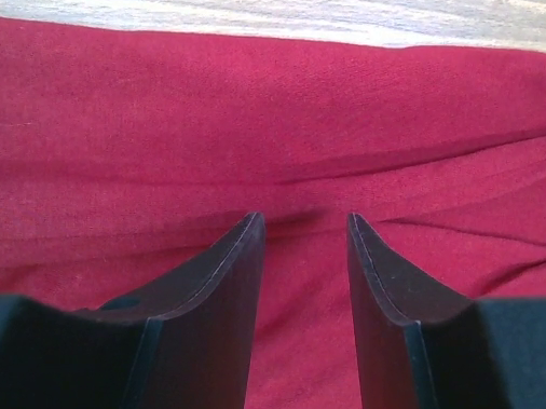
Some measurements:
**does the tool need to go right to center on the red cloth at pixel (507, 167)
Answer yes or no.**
Yes.

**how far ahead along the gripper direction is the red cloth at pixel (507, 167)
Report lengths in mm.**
47 millimeters.

